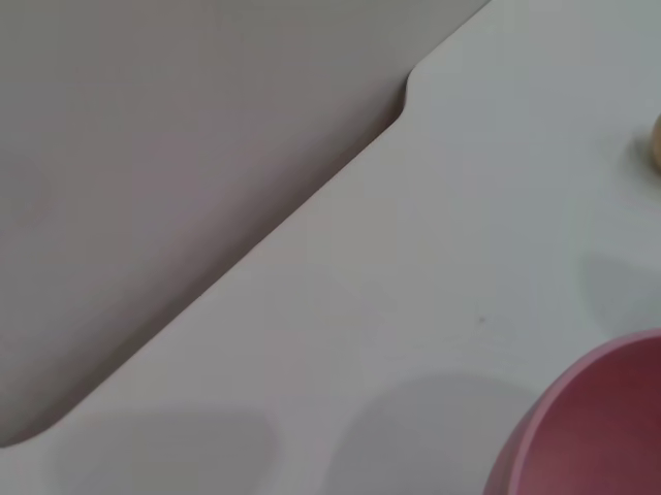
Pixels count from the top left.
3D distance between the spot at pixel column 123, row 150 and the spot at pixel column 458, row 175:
22.7 centimetres
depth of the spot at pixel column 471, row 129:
45.0 centimetres
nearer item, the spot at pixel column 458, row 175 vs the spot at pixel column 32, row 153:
The spot at pixel column 32, row 153
